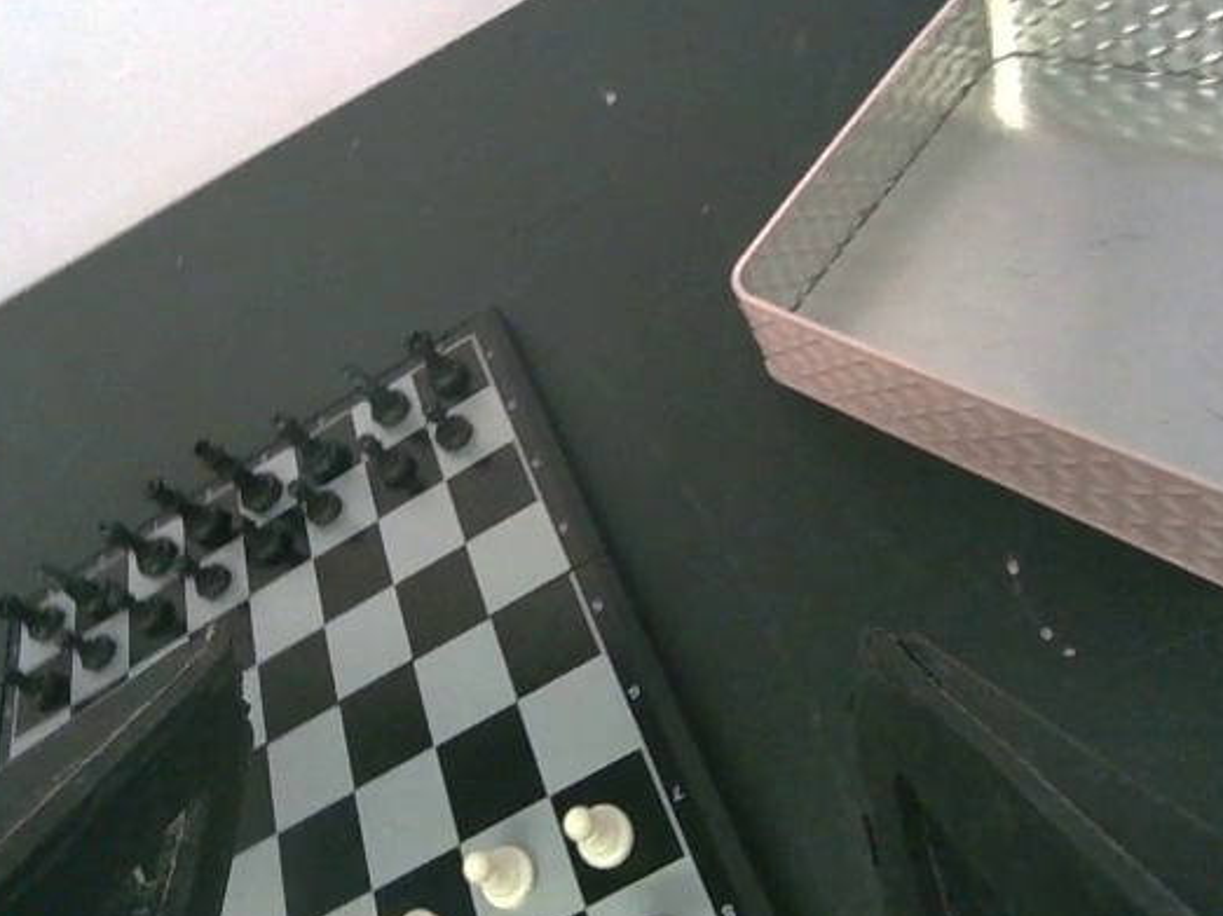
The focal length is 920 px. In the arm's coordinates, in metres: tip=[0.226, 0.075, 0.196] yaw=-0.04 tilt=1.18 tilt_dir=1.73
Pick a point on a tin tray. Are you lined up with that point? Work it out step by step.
Tin tray: pixel (1017, 272)
Going straight down, the gripper lands: below the image
Offset right in the image ≈ 0.090 m
Offset up in the image ≈ 0.191 m
Image right, in the arm's axes = (cos(yaw), sin(yaw)) = (cos(-0.04), sin(-0.04)) = (0.999, -0.040)
Image up, in the arm's axes = (-sin(yaw), cos(yaw)) = (0.040, 0.999)
Move = offset right × image right + offset up × image up = 0.090 × (0.999, -0.040) + 0.191 × (0.040, 0.999) = (0.098, 0.187) m
New position = tip + move = (0.226, 0.075) + (0.098, 0.187) = (0.324, 0.262) m
Distance to move = √(0.098² + 0.187²) = 0.211 m
Lined up (within 0.02 m)? 0.211 ≥ 0.02, so no
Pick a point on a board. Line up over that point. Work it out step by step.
Board: pixel (451, 682)
Going straight down, the gripper lands: below the image
Offset right in the image ≈ -0.118 m
Offset up in the image ≈ 0.077 m
Image right, in the arm's axes = (cos(yaw), sin(yaw)) = (cos(-0.04), sin(-0.04)) = (0.999, -0.040)
Image up, in the arm's axes = (-sin(yaw), cos(yaw)) = (0.040, 0.999)
Move = offset right × image right + offset up × image up = -0.118 × (0.999, -0.040) + 0.077 × (0.040, 0.999) = (-0.115, 0.082) m
New position = tip + move = (0.226, 0.075) + (-0.115, 0.082) = (0.111, 0.157) m
Distance to move = √((-0.115)² + 0.082²) = 0.141 m
Already lined up (within 0.02 m)? 0.141 ≥ 0.02, so no
